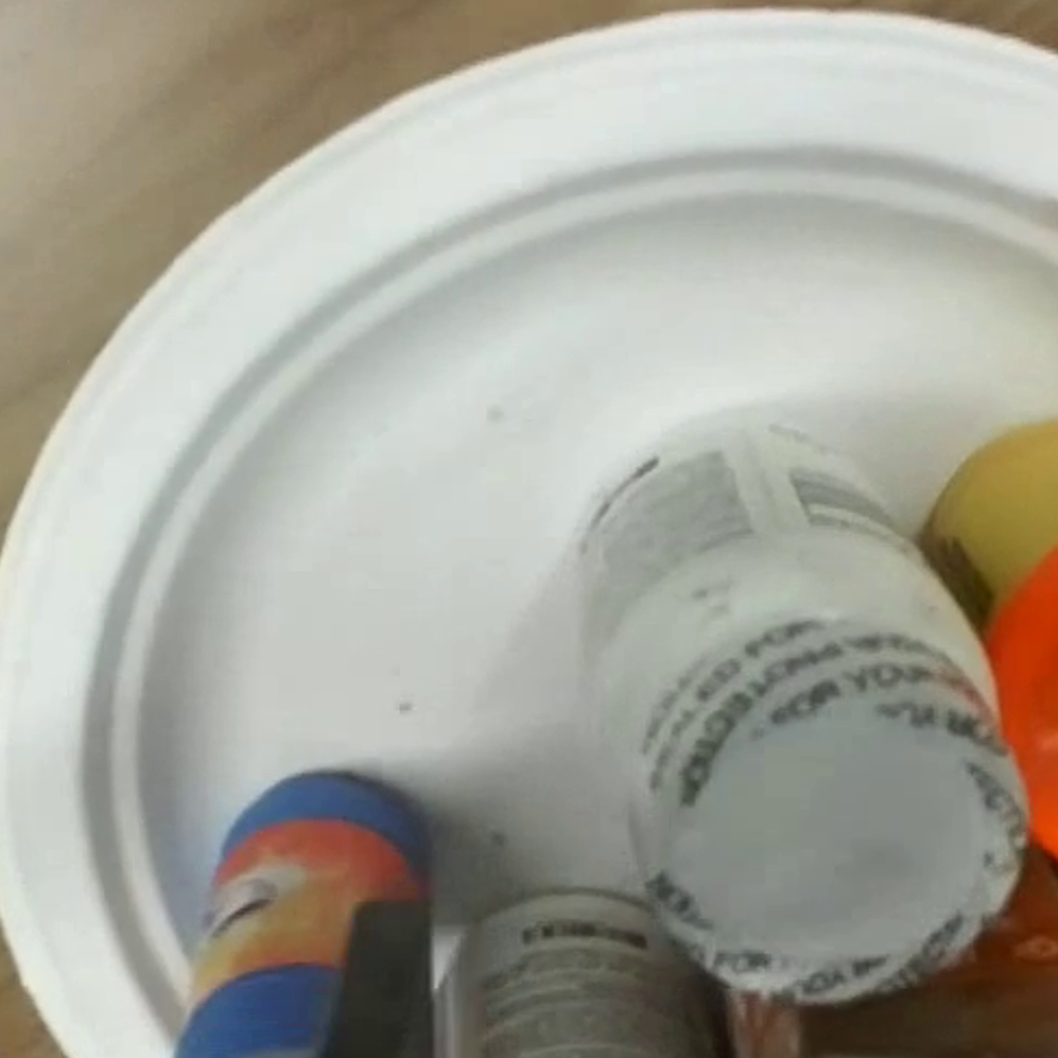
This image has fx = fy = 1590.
Check this for me: is the white bottle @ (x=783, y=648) narrower than 0.03 metres? Yes or no?
No.
I need the image direction: is the white bottle up or down from the white plate @ (x=841, y=220) in this shot?
Down.
left or right: which way should the white bottle move to be centred horizontally in the shot?
Left.
